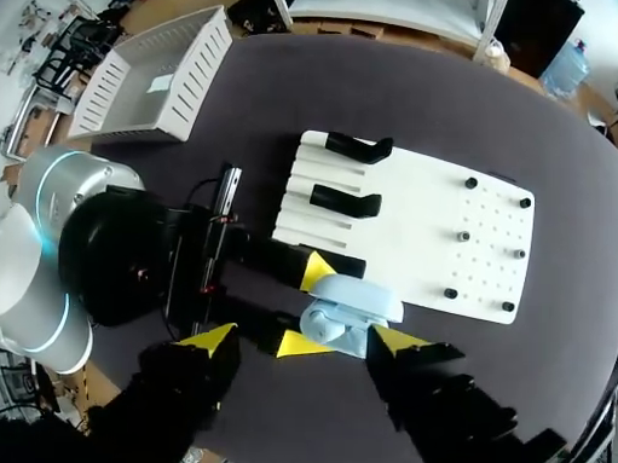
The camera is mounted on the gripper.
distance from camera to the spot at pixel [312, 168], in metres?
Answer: I'd say 0.28 m.
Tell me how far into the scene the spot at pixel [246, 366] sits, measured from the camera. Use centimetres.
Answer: Roughly 27 cm from the viewpoint.
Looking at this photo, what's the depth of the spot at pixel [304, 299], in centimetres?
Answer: I'd say 27 cm.
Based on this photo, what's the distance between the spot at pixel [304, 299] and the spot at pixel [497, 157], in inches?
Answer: Best guess: 11 in.
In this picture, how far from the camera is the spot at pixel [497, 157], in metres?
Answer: Somewhere near 0.24 m.
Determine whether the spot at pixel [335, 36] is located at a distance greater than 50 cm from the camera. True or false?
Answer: false
